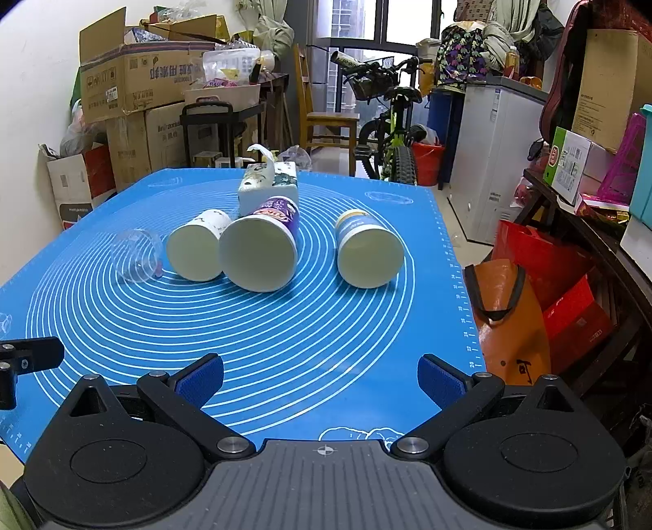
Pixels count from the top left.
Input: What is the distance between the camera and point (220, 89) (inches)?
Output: 28.7 in.
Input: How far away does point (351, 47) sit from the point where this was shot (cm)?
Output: Looks like 222.8 cm.
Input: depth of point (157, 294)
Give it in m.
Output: Estimated at 0.296 m.
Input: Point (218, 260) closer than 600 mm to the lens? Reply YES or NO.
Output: YES
